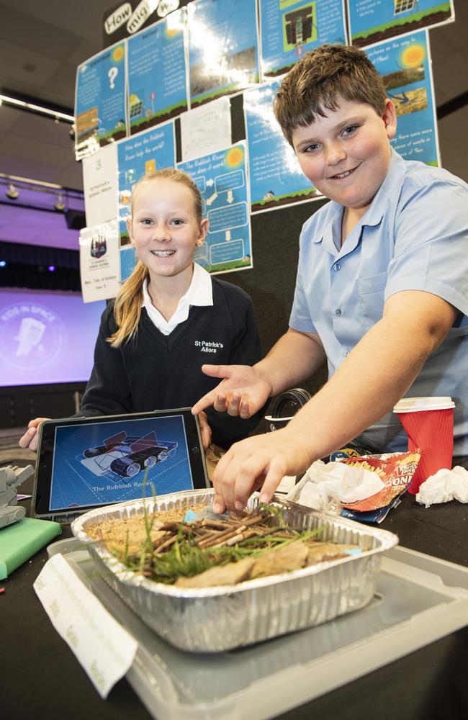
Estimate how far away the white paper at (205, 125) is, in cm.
198.3
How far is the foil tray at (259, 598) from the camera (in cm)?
44.7
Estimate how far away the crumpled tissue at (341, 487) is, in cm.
81.6
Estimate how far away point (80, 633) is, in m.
0.466
